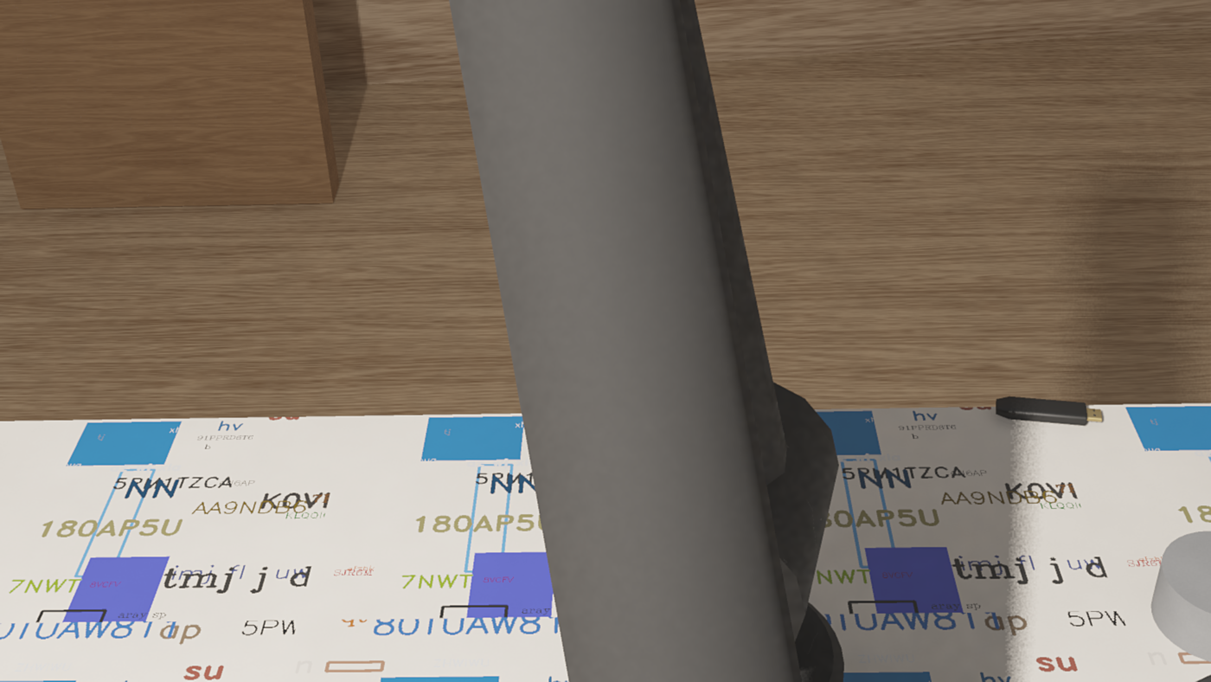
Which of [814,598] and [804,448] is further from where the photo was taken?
[814,598]

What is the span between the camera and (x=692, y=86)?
1.107ft

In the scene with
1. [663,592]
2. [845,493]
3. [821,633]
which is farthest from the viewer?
[845,493]

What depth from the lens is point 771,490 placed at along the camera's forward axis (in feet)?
1.534

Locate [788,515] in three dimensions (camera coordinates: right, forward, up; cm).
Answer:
(5.7, 46.6, -5.5)

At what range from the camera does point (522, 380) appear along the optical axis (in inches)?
13.18

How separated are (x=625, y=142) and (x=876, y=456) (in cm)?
38.9

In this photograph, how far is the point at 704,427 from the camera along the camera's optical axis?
12.65 inches

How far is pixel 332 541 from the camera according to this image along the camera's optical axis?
0.641m

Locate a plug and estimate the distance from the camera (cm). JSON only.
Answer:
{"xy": [1046, 410], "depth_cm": 69.2}

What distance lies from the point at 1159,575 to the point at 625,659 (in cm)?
34.0

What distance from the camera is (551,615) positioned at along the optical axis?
600 millimetres

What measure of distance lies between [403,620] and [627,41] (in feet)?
1.122

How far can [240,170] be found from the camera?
2.736 metres

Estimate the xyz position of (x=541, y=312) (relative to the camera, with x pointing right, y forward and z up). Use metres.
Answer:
(-0.014, 0.325, 0.006)

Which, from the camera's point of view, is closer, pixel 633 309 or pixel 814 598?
pixel 633 309

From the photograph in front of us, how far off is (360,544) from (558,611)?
0.318 meters

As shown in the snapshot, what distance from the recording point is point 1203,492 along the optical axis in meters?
0.651
